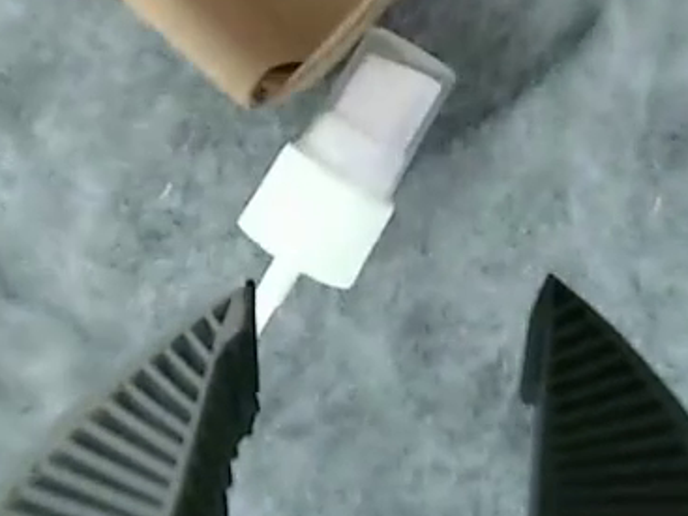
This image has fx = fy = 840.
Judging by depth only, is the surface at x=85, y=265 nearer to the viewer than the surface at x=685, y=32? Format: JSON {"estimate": false}
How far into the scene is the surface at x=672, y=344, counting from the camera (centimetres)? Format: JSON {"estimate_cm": 15.8}
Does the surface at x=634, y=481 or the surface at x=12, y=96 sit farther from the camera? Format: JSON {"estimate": "surface at x=12, y=96"}
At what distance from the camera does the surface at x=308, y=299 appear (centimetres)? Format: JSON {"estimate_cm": 16.5}
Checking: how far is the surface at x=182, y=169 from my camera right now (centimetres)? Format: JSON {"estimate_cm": 16.6}
